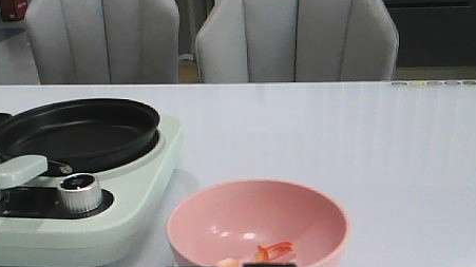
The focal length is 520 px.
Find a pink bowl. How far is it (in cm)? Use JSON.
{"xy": [255, 227], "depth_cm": 43.2}
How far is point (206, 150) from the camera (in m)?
0.649
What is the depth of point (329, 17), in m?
1.271
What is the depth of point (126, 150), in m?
0.471
